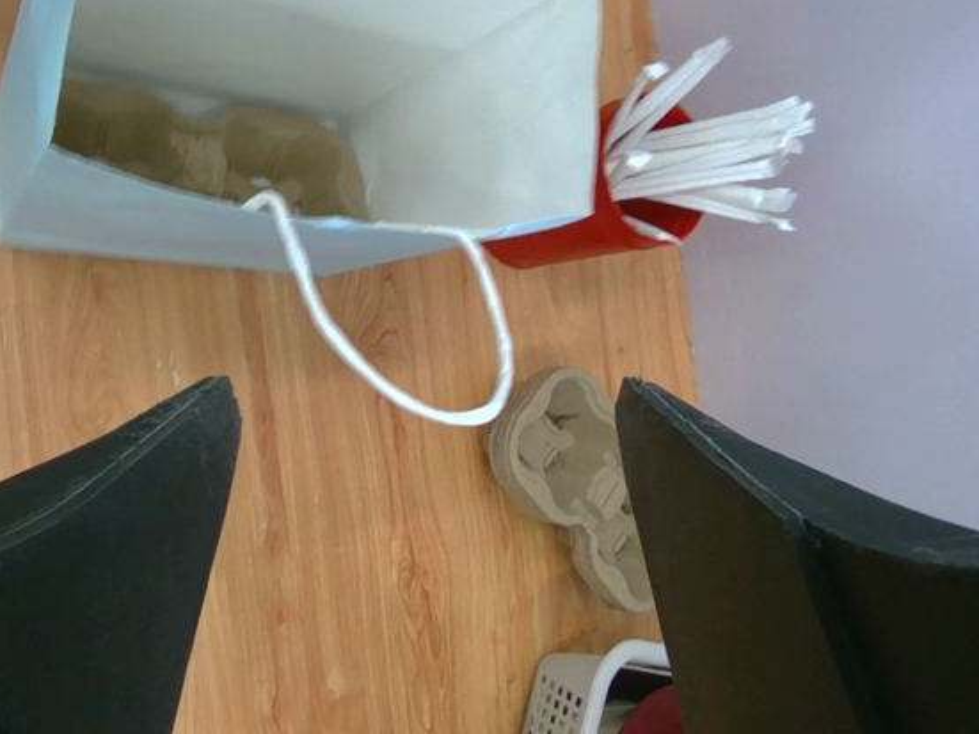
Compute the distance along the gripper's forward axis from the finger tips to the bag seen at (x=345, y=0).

About 28.1 cm

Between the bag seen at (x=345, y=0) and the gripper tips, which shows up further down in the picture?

The gripper tips

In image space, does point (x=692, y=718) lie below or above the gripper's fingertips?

Below

